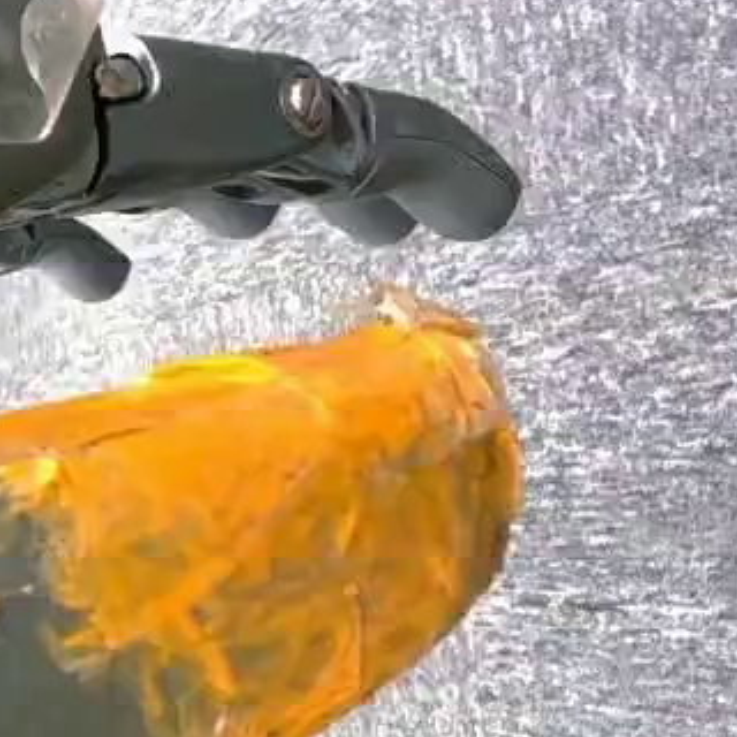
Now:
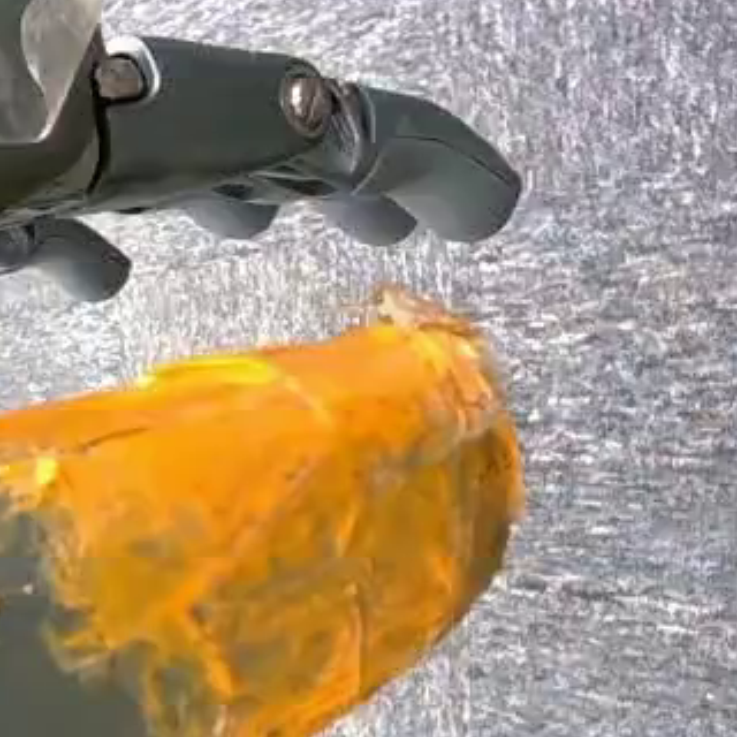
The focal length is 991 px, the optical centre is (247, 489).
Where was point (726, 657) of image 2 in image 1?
[734, 657]
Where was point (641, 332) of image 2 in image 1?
[622, 341]
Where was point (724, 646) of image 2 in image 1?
[730, 645]
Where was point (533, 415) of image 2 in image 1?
[523, 432]
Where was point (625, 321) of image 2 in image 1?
[605, 331]
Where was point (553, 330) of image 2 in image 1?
[536, 346]
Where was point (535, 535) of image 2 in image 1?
[534, 551]
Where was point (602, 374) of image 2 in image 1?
[586, 385]
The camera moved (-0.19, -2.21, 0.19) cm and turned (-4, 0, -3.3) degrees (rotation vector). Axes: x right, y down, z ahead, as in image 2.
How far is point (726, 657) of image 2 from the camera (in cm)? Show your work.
Match in image 1: (734, 657)
Lens distortion: small
With the camera's turn undone = (734, 657) rotated by (4, 0, 3.3) degrees = (721, 614)
Parallax in y = 614 - 657 = -43 px
Pixels from centre = 614 - 489 = 125 px
Depth = (focal length * move down - pixels from centre * move ahead) / parallax = (991 * (-2.21) - 125 * 0.19) / (-43) = (-2190.11 - 23.75) / (-43) = -2213.86 / (-43) = 51.5 cm
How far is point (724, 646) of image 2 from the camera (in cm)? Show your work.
Match in image 1: (730, 645)
Lens distortion: small
With the camera's turn undone = (730, 645) rotated by (4, 0, 3.3) degrees = (718, 602)
Parallax in y = 602 - 646 = -44 px
Pixels from centre = 602 - 489 = 113 px
Depth = (focal length * move down - pixels from centre * move ahead) / parallax = (991 * (-2.21) - 113 * 0.19) / (-44) = (-2190.11 - 21.47) / (-44) = -2211.58 / (-44) = 50.3 cm
